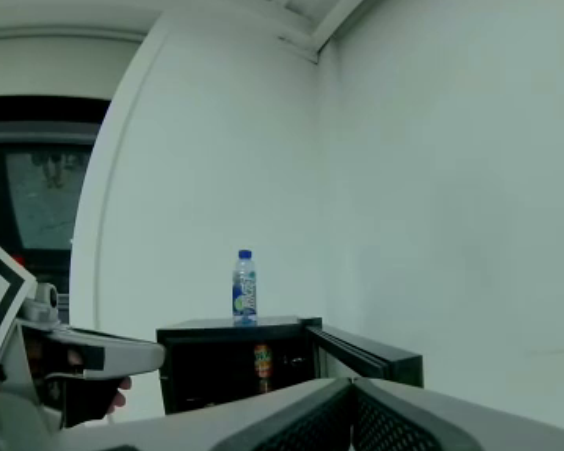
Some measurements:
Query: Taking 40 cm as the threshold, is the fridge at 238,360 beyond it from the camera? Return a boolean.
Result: true
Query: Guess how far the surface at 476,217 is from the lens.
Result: roughly 50.2 cm
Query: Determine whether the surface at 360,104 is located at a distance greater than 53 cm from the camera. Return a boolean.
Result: true
